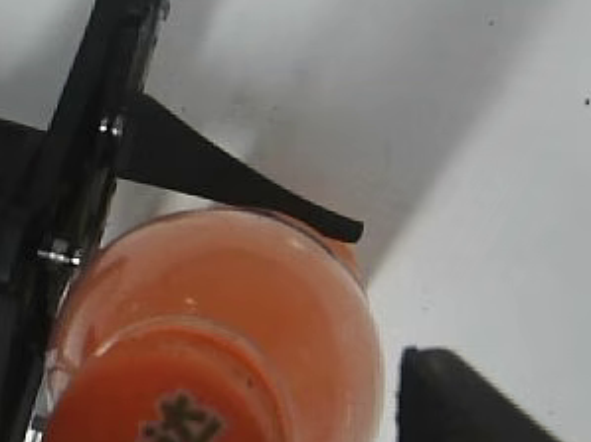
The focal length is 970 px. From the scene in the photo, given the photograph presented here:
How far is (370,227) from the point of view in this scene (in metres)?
0.340

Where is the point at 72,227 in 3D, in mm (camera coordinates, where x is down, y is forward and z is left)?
(2, 251, 59)

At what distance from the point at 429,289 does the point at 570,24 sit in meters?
0.098

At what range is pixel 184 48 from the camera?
34.0 centimetres

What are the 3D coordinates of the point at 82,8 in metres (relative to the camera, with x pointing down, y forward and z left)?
(-0.076, 0.342, 0.076)

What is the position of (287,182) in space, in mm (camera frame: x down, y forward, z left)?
(-13, 341, 3)

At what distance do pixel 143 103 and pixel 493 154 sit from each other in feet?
0.439

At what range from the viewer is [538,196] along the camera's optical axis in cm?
33.6

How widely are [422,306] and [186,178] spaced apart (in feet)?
0.380

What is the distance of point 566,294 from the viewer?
0.338 metres

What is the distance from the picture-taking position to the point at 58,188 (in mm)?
250

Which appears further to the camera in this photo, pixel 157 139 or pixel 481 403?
pixel 157 139

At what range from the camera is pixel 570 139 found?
0.335 meters

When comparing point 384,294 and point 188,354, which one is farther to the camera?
point 384,294

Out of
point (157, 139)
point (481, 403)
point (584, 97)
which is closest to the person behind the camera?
point (481, 403)

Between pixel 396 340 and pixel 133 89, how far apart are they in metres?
0.135

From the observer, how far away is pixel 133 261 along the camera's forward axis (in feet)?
0.535

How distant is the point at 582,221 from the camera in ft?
1.103

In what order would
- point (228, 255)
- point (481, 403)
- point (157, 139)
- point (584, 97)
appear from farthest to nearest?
1. point (584, 97)
2. point (157, 139)
3. point (228, 255)
4. point (481, 403)

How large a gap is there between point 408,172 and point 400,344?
2.35 inches

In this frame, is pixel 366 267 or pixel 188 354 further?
pixel 366 267

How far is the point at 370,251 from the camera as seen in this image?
13.42 inches

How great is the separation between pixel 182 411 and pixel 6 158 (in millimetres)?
152
